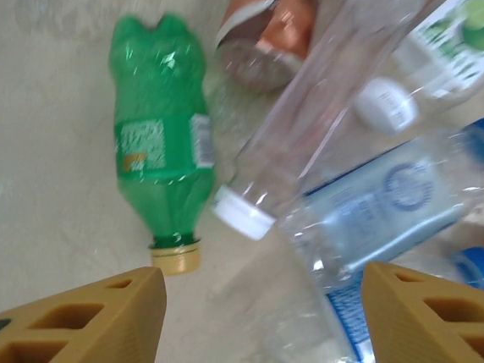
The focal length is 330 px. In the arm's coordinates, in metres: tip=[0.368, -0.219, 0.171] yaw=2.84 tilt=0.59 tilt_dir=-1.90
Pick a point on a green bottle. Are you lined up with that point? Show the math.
Green bottle: at (160, 143)
Spot straight below the gripper: (256, 239)
Error right in the image ~ -0.055 m
Error up in the image ~ 0.054 m
Image right, in the arm's axes = (cos(yaw), sin(yaw)) = (cos(2.84), sin(2.84)) = (-0.955, 0.297)
Image up, in the arm's axes = (-sin(yaw), cos(yaw)) = (-0.297, -0.955)
Move = error right * image right + error up * image up = -0.055 * (-0.955, 0.297) + 0.054 * (-0.297, -0.955) = (0.036, -0.068) m
Target = tip + move = (0.368, -0.219) + (0.036, -0.068) = (0.404, -0.287) m
Distance to move = sqrt(0.036**2 + (-0.068)**2) = 0.077 m
Lined up (within 0.02 m)? 0.077 >= 0.02, so no
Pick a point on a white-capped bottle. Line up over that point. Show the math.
White-capped bottle: at (321, 118)
Spot straight below the gripper: (256, 239)
Error right in the image ~ 0.037 m
Error up in the image ~ 0.071 m
Image right, in the arm's axes = (cos(yaw), sin(yaw)) = (cos(2.84), sin(2.84)) = (-0.955, 0.297)
Image up, in the arm's axes = (-sin(yaw), cos(yaw)) = (-0.297, -0.955)
Move = error right * image right + error up * image up = 0.037 * (-0.955, 0.297) + 0.071 * (-0.297, -0.955) = (-0.056, -0.057) m
Target = tip + move = (0.368, -0.219) + (-0.056, -0.057) = (0.312, -0.276) m
Distance to move = sqrt((-0.056)**2 + (-0.057)**2) = 0.080 m
Lined up already (within 0.02 m)? 0.080 >= 0.02, so no
